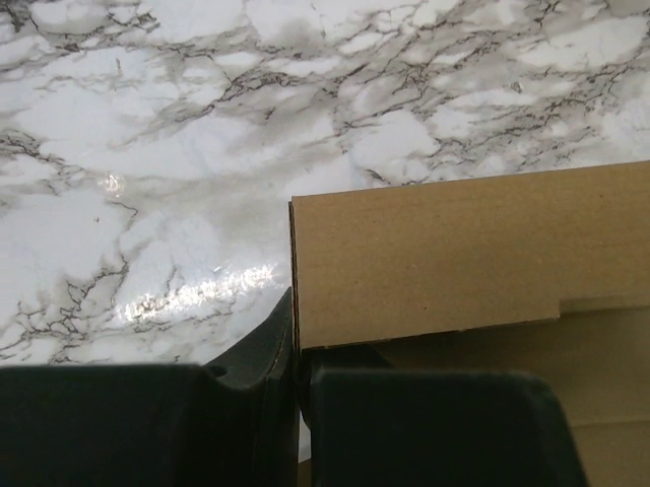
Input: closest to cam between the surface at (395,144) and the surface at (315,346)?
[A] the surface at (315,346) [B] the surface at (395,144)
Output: A
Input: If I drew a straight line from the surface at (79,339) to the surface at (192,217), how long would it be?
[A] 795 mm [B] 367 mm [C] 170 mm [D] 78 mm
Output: D
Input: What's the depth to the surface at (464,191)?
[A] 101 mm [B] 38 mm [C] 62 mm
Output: A
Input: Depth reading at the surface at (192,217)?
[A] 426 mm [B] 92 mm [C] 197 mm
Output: C
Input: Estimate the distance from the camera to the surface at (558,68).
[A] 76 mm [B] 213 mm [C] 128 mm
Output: B
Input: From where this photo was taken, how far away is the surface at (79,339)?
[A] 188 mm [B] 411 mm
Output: A
